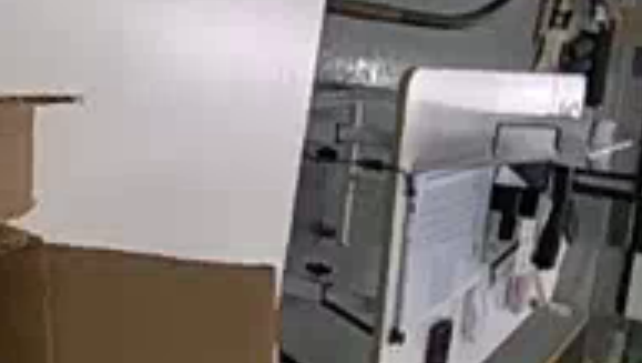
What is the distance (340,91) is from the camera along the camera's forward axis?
7.675 ft

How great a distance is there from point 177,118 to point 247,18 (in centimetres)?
8.6

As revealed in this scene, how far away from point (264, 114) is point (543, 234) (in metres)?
1.008

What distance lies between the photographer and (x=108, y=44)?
35.5 centimetres

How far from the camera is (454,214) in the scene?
3.922 ft

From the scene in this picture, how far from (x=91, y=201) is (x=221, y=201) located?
0.113 metres

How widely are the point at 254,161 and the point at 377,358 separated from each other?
25.50 inches

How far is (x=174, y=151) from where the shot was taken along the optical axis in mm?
417

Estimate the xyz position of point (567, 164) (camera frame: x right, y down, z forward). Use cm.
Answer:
(43.7, -3.4, 135.0)

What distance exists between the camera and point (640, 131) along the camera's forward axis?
30.435 ft

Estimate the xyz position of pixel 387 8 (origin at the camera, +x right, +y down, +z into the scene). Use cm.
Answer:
(9.9, -26.5, 109.1)

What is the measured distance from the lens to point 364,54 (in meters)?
2.477

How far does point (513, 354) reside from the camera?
5.656 metres

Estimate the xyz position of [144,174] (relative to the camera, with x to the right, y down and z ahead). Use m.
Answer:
(-0.100, -0.004, 0.400)

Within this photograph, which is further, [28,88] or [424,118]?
[424,118]

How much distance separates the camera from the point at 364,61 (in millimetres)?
2485

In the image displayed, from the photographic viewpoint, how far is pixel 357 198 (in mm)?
2531

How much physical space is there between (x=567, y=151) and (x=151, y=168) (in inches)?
42.64

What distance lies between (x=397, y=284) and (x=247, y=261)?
57.8 cm
